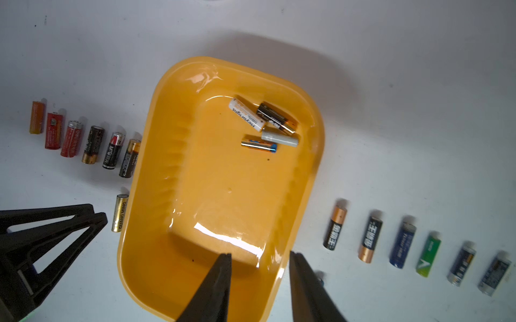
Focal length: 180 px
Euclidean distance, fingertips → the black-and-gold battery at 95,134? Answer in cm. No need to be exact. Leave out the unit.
27
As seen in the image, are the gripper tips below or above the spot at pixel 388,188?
below
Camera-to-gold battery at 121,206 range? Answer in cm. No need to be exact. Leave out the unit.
24
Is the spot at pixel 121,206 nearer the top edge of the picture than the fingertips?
yes
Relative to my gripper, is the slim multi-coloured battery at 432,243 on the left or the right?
right
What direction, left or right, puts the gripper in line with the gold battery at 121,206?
left
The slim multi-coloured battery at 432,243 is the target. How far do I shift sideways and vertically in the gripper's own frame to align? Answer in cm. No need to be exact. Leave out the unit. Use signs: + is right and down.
(19, 8)
